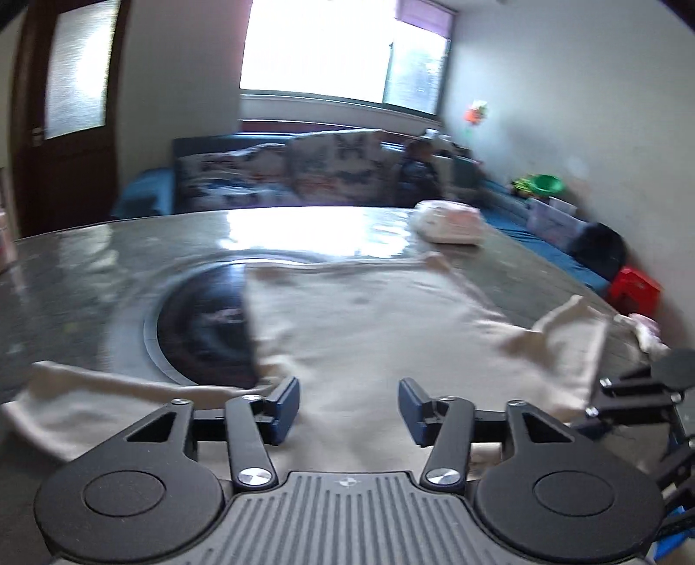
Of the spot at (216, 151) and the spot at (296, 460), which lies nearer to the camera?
the spot at (296, 460)
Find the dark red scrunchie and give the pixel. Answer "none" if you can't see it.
none
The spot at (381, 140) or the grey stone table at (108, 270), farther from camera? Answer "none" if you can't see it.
the spot at (381, 140)
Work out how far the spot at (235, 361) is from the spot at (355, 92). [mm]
3049 mm
